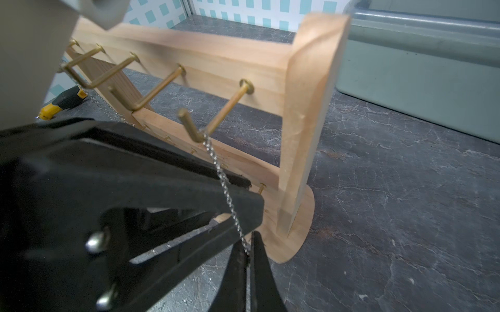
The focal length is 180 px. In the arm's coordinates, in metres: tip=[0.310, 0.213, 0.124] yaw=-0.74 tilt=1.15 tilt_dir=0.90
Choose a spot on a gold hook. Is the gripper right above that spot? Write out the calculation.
Gold hook: at (247, 89)
Spot straight below the gripper: (262, 275)
Error right in the picture ≈ 0.009 m, after correcting for the viewing angle (in raw pixels, the point is left of the landing spot)
Error up in the picture ≈ 0.043 m
Picture right, in the arm's axes = (cos(yaw), sin(yaw)) = (cos(-0.74), sin(-0.74)) = (0.738, -0.674)
Picture up, in the arm's axes = (-sin(yaw), cos(yaw)) = (0.674, 0.738)
Move = error right × picture right + error up × picture up = 0.009 × (0.738, -0.674) + 0.043 × (0.674, 0.738) = (0.036, 0.026) m
New position = tip + move = (0.310, 0.213) + (0.036, 0.026) = (0.346, 0.239) m
Length of the move = √(0.036² + 0.026²) = 0.044 m
Lined up (within 0.02 m)? 0.044 ≥ 0.02, so no
